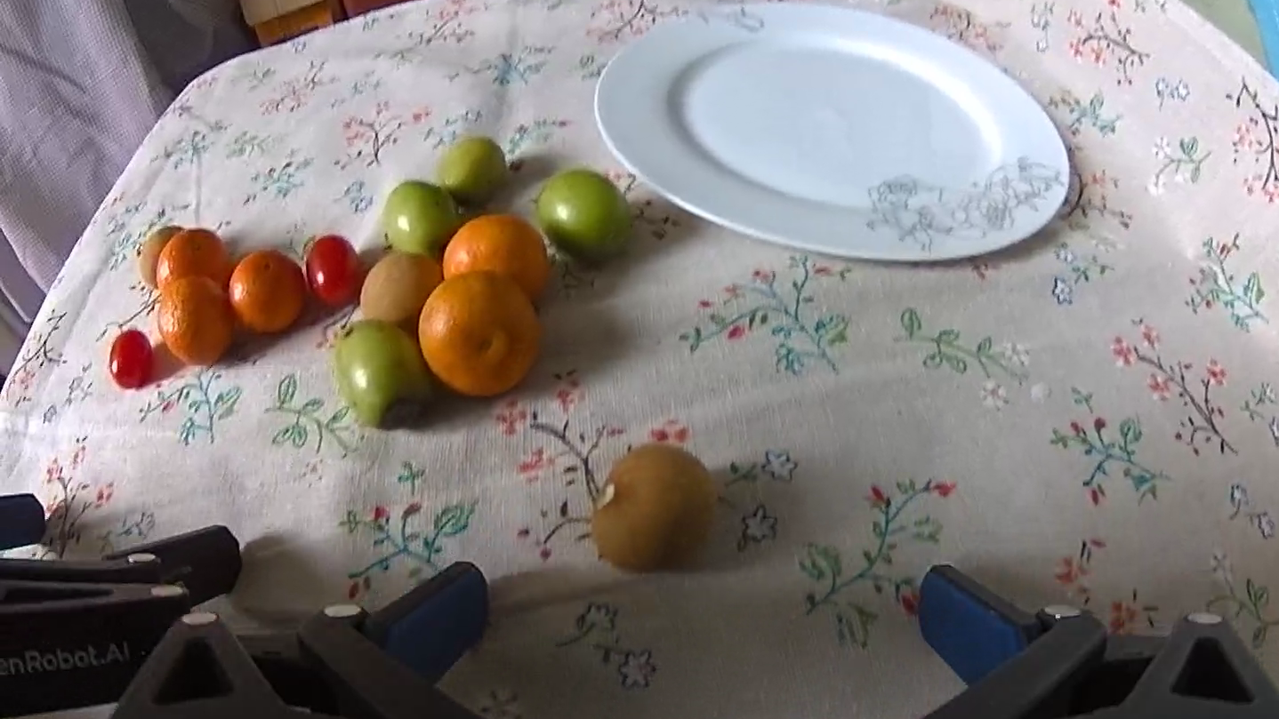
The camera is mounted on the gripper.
To slide the brown round fruit seen at 655,507 away from the largest green fruit seen at 381,371, which way should I push it, left or right, from the camera's view?
right
After a left-right flip of the picture, where would the brown round fruit seen at 655,507 sit relative to the largest green fruit seen at 381,371: right or left?
left
